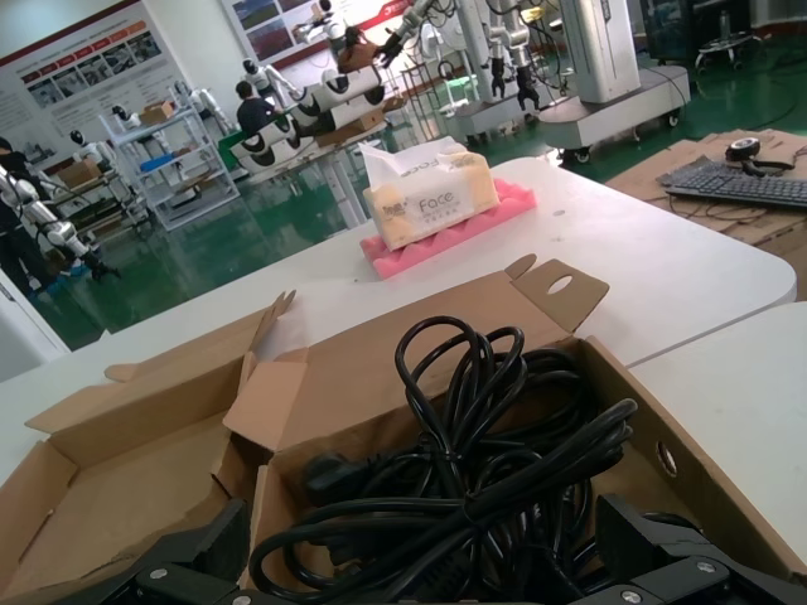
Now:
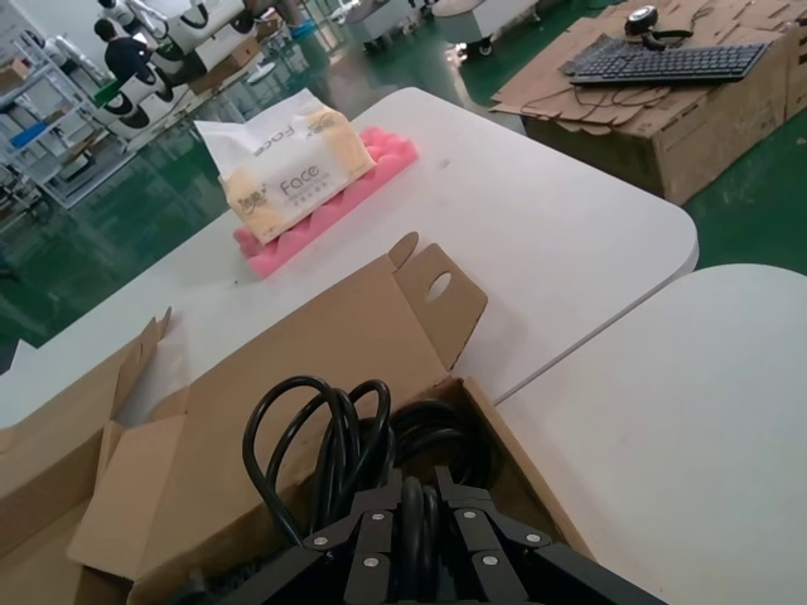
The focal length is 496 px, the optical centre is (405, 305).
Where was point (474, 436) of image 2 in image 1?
[588, 385]
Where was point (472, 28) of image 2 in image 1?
[574, 136]
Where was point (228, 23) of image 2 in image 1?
[363, 94]
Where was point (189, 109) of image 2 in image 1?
[312, 157]
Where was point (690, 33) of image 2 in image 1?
[791, 166]
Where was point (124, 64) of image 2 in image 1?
[252, 119]
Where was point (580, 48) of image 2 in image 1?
[679, 165]
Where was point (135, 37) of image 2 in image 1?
[266, 99]
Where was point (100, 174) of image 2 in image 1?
[203, 207]
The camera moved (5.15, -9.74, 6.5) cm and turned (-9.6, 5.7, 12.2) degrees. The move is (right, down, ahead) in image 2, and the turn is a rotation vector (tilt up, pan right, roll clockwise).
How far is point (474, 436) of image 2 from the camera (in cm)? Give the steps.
Match in image 1: (588, 385)
Lens distortion: small
With the camera's turn undone = (588, 385) rotated by (9.6, -5.7, -12.2) degrees = (537, 267)
Shift in y = 267 − 436 = -169 px
Pixels from centre = 267 − 305 = -38 px
Depth = (focal length × move down − pixels from centre × move ahead) / shift = (496 × (-9.74) − (-38) × 6.5) / (-169) = (-4831.04 − (-247)) / (-169) = -4584.04 / (-169) = 27.1 cm
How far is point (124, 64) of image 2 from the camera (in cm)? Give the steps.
Match in image 1: (252, 119)
Lens distortion: small
With the camera's turn undone = (252, 119) rotated by (9.6, -5.7, -12.2) degrees = (131, 55)
Shift in y = 55 − 64 = -9 px, too small to triangulate
Depth by eye ≈ 494.9 cm
